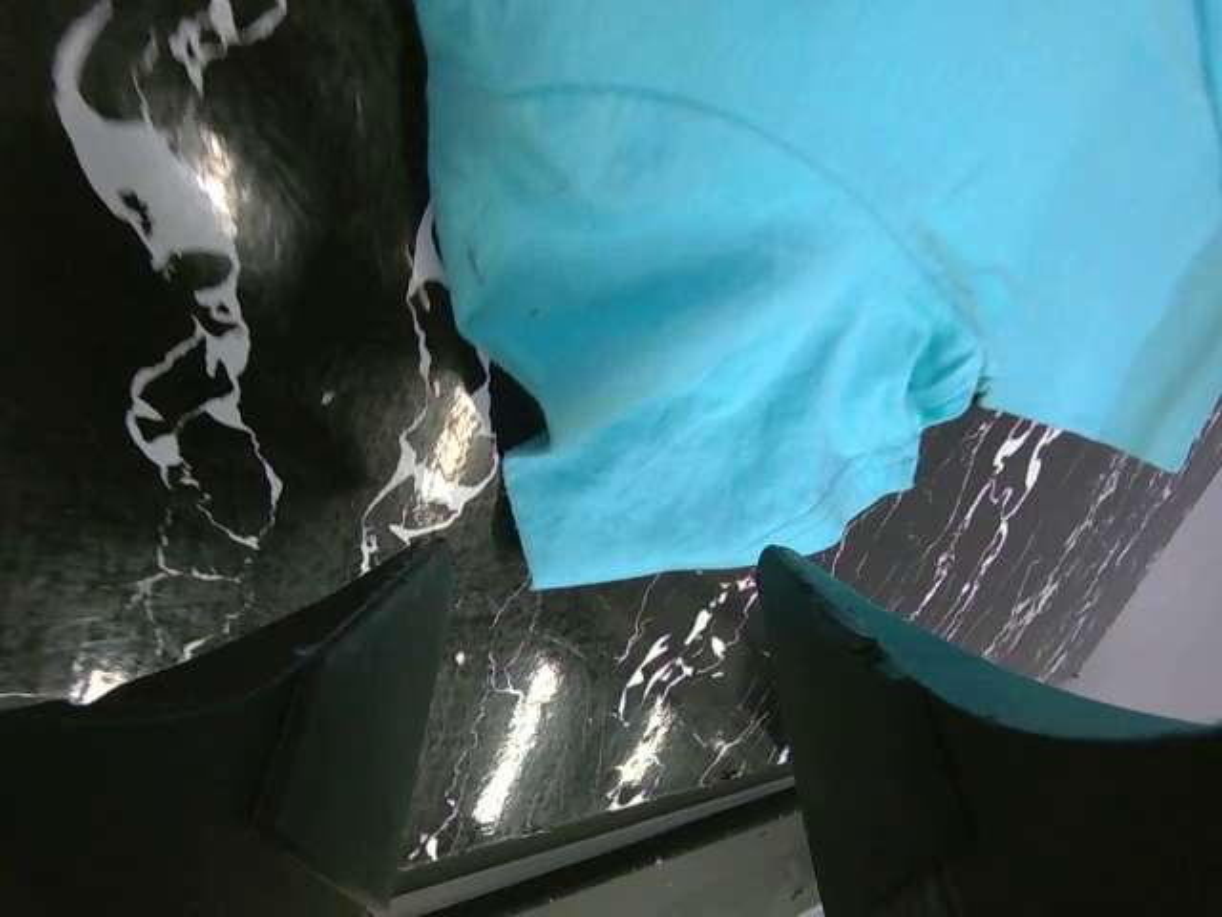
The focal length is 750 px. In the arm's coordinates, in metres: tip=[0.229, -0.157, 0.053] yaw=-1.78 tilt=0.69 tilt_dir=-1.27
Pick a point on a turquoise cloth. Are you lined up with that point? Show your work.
Turquoise cloth: at (753, 234)
Where the gripper would land if it went straight down: (515, 482)
Error right in the picture ≈ 0.065 m
Error up in the picture ≈ 0.050 m
Picture right, in the arm's axes = (cos(yaw), sin(yaw)) = (cos(-1.78), sin(-1.78)) = (-0.208, -0.978)
Picture up, in the arm's axes = (-sin(yaw), cos(yaw)) = (0.978, -0.208)
Move = error right · picture right + error up · picture up = 0.065 · (-0.208, -0.978) + 0.050 · (0.978, -0.208) = (0.035, -0.074) m
Target = tip + move = (0.229, -0.157) + (0.035, -0.074) = (0.264, -0.231) m
Distance to move = √(0.035² + (-0.074)²) = 0.082 m
Lined up (within 0.02 m)? 0.082 ≥ 0.02, so no
